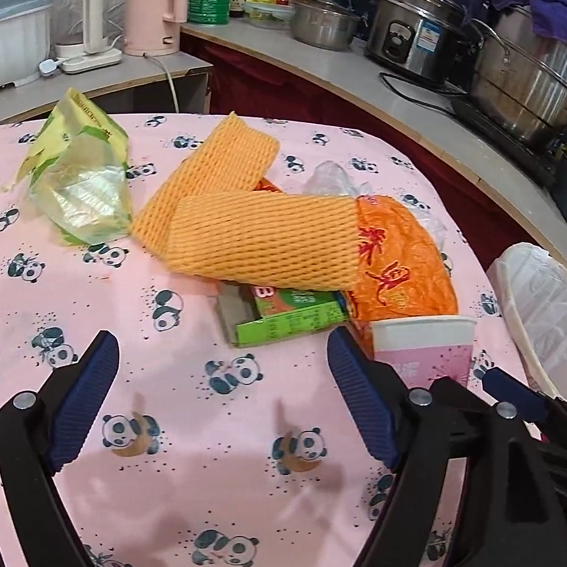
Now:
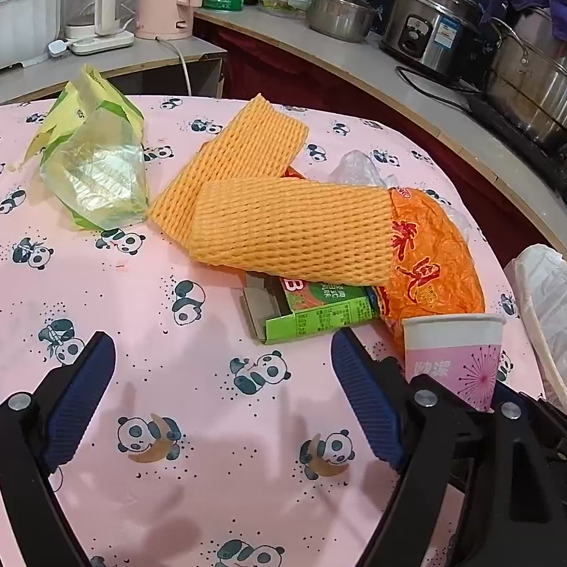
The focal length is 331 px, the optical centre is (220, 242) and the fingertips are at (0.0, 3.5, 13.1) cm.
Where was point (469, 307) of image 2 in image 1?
[442, 308]
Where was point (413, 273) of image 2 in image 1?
[382, 277]
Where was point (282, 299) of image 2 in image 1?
[253, 305]
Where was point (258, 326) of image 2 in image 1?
[231, 330]
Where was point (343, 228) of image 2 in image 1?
[310, 237]
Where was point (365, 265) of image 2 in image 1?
[332, 271]
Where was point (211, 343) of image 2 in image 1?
[188, 347]
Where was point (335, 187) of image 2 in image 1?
[302, 198]
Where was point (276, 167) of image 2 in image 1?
[248, 181]
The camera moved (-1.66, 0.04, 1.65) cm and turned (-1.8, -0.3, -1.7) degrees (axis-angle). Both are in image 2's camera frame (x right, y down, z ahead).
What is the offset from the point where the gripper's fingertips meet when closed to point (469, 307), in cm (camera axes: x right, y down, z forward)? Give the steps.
Same point in image 1: (442, 308)
Lens distortion: too large to triangulate
Depth ≈ 18.5 cm
Right of the camera ≈ 18.0 cm
Down from the camera ≈ 4.7 cm
From the fingertips = (right, down, depth) - fingertips = (18.0, 4.7, 18.5) - (0.0, 3.5, 13.1) = (18.0, 1.2, 5.4) cm
If I closed now, would that point be between the fingertips? no
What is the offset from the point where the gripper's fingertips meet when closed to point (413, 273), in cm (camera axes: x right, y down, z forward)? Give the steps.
Same point in image 1: (382, 277)
Lens distortion: too large to triangulate
Depth ≈ 19.7 cm
Right of the camera ≈ 13.2 cm
Down from the camera ≈ 2.1 cm
From the fingertips = (right, down, depth) - fingertips = (13.2, 2.1, 19.7) - (0.0, 3.5, 13.1) = (13.2, -1.4, 6.6) cm
If I closed now, would that point be between the fingertips? no
